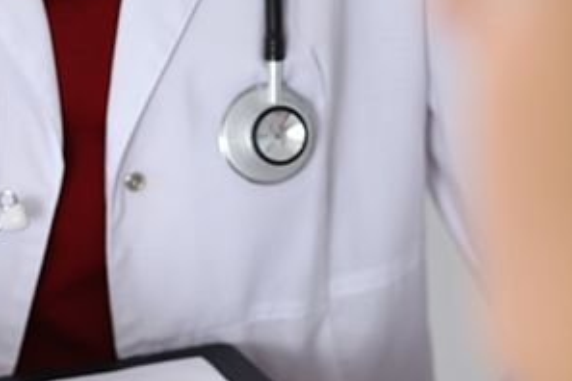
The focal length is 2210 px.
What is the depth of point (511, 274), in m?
0.667
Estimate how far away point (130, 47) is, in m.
1.103
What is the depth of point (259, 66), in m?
1.128
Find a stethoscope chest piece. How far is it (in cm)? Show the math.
Pixel: (268, 133)
Edge pixels: (257, 183), (278, 70)
Size in the image = √((278 − 257)² + (183 − 70)²) = 115 px
Real size ≈ 5.9 cm
Depth = focal length × real size ÷ size in the image = 2210 × 5.9 ÷ 115 = 113.4 cm
